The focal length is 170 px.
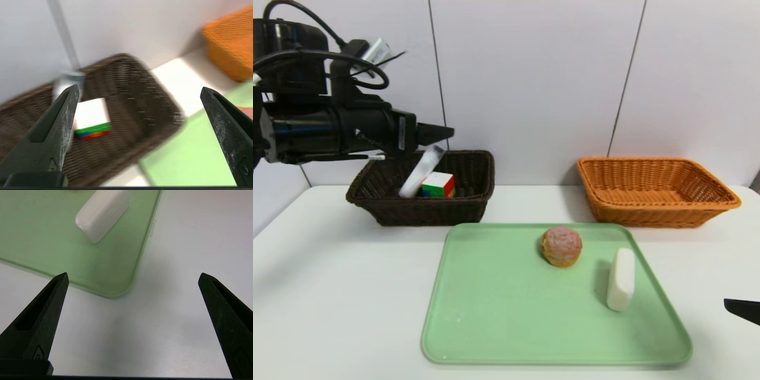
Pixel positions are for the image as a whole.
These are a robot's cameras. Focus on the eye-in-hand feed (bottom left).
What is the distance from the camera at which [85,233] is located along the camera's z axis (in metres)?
0.235

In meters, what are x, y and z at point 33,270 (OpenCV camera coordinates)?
(-0.160, -0.026, 0.285)

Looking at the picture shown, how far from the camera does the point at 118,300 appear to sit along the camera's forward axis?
0.262 meters

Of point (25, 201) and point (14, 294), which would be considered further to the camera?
point (25, 201)

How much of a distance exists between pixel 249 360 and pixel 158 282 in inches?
7.56

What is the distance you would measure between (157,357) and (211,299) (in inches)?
6.65

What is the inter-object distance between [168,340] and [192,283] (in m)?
0.089

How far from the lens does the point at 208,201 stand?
269 millimetres

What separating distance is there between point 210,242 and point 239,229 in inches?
1.79

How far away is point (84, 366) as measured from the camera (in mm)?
253

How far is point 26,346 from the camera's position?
63 mm

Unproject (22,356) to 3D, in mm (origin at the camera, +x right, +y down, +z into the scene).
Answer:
(-37, 26, 59)

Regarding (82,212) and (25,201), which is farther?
(25,201)

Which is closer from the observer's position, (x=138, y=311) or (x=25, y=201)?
(x=138, y=311)

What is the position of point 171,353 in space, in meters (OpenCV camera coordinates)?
(0.063, 0.096, 0.243)

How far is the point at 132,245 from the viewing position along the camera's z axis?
0.888 ft

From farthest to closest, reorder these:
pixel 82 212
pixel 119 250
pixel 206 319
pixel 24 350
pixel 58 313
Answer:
pixel 119 250
pixel 206 319
pixel 82 212
pixel 58 313
pixel 24 350

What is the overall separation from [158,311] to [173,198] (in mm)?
180

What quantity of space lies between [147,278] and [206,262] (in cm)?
8.9

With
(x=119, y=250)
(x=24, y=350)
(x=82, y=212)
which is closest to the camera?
(x=24, y=350)

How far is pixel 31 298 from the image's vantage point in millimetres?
279

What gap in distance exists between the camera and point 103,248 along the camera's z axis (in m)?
0.275

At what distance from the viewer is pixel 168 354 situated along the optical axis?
0.243 meters
